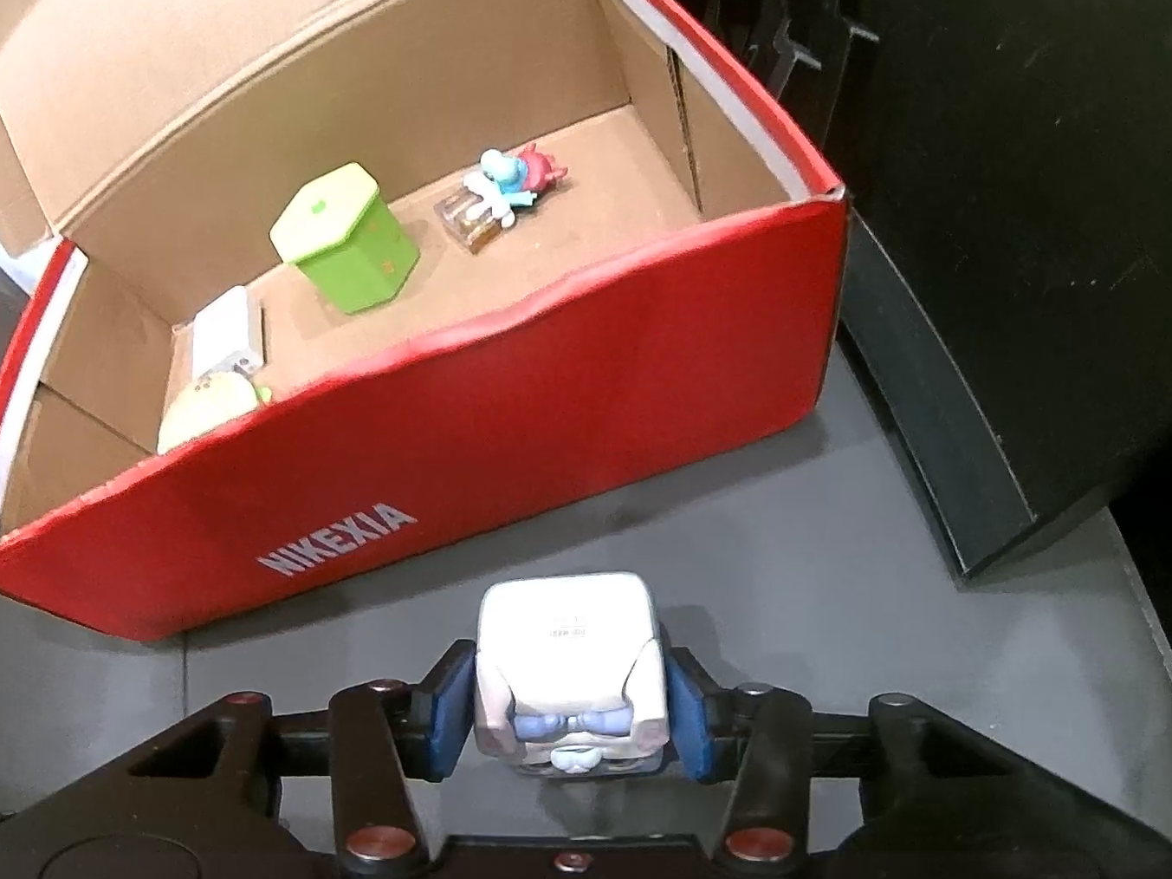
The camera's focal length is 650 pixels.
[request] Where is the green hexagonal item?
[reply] The green hexagonal item is inside the red cardboard box.
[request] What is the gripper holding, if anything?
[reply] A small white boxy object with a bluish bow shape
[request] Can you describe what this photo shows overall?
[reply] An open red cardboard box with small items inside sits on a grey surface, seen from above. In front of it, a dark two-fingered gripper holds a small white object with a bluish bow shape on it. A large black object stands to the right.
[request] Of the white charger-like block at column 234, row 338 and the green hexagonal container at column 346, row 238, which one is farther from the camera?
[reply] the white charger-like block
